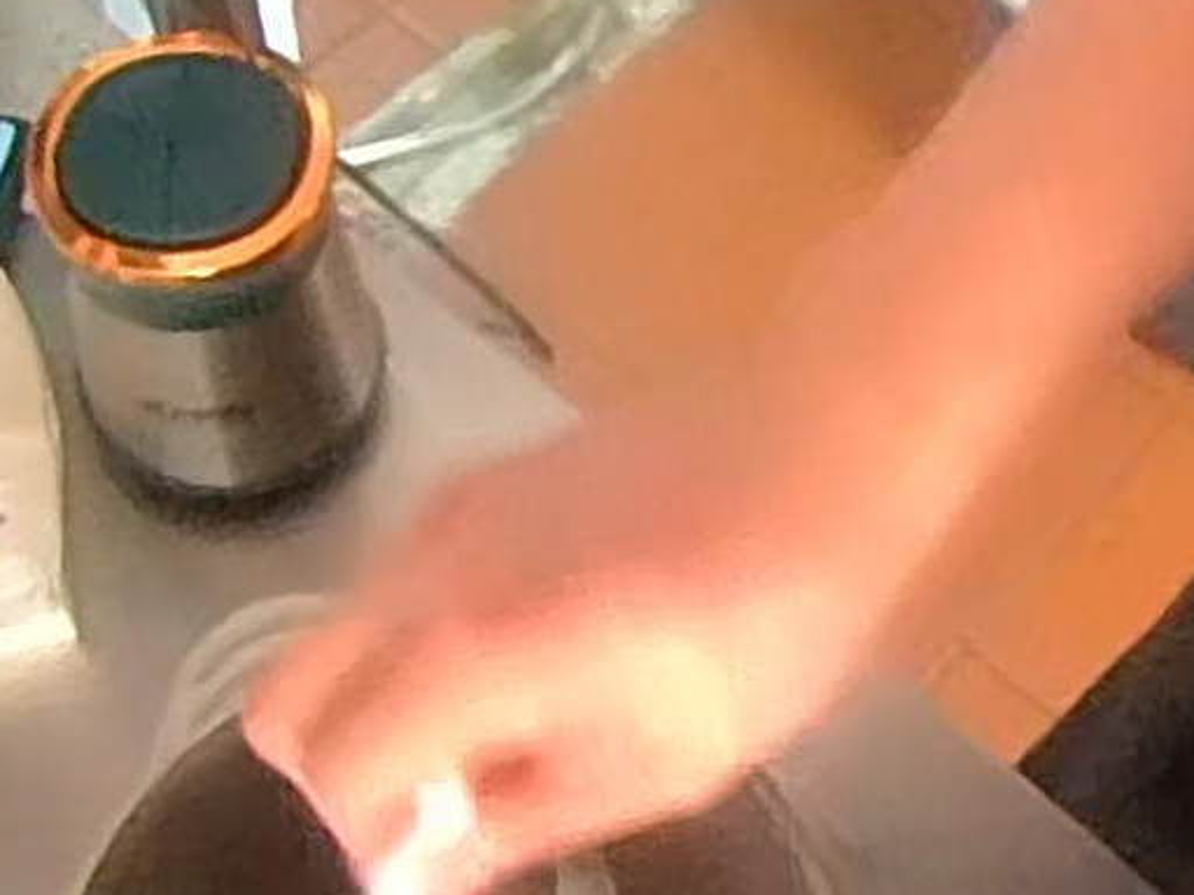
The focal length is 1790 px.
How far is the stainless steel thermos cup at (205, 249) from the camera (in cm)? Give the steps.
Edges: (143, 39), (279, 512)
Physical size ≈ 15.7 cm
Size in the image = √((279 - 143)² + (512 - 39)²) = 492 px
Distance = focal length × physical size / size in the image = 1790 × 15.7 / 492 = 57.1 cm
